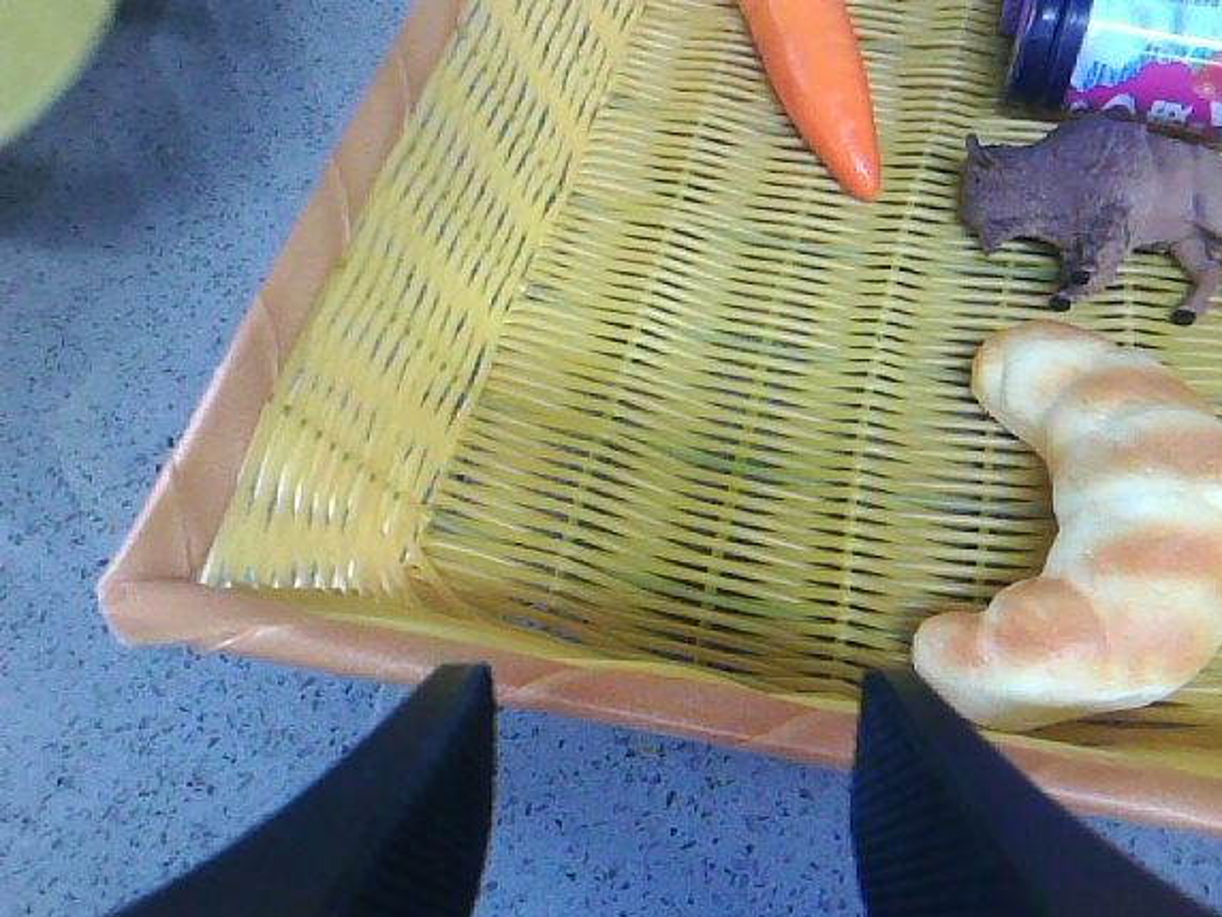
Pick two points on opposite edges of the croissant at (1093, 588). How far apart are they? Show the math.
True size ~ 9.4 cm
Edges: (1066, 717), (1144, 355)
Size in pixels = sqrt((1144 - 1066)**2 + (717 - 355)**2) = 370 px
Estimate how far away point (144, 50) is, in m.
0.385
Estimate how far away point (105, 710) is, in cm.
26.7
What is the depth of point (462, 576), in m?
0.276
